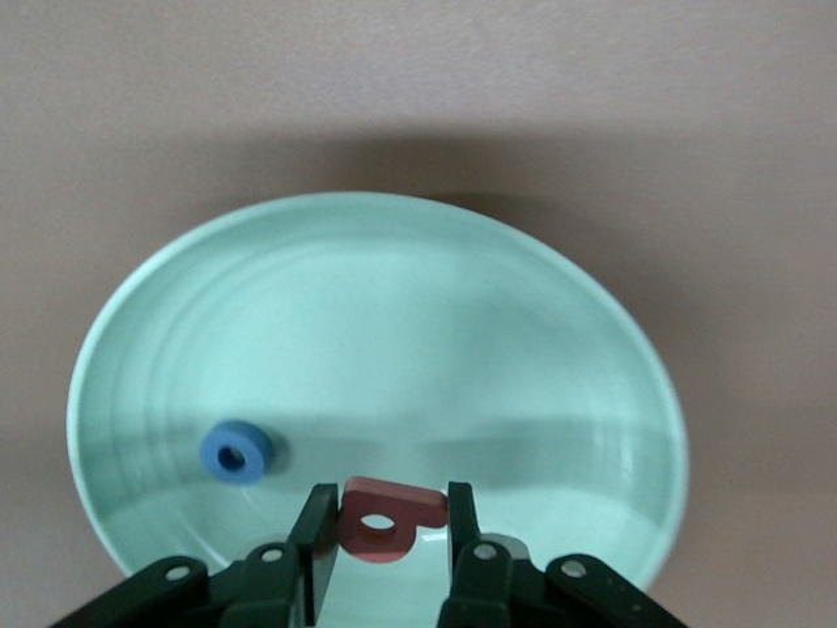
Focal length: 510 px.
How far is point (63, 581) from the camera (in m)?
0.229
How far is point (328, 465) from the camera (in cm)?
19.0
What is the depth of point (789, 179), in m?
0.146
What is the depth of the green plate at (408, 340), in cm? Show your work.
True size ≈ 17.8 cm
Edge pixels: (74, 378), (674, 393)
Size in the image = √((674 - 74)² + (393 - 378)²) = 600 px
Depth = focal length · true size / size in the image = 510 · 17.8 / 600 = 15.1 cm
